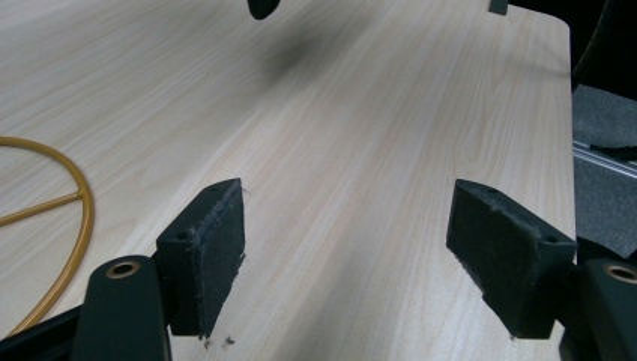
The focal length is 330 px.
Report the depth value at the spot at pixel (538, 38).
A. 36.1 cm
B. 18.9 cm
A
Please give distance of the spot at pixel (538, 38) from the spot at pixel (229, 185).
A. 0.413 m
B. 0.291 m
A
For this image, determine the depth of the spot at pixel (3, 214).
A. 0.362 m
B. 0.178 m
B
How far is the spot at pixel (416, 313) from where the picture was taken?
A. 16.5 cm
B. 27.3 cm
A
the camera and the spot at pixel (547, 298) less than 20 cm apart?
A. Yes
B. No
A
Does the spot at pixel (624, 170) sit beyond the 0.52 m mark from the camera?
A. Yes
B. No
A
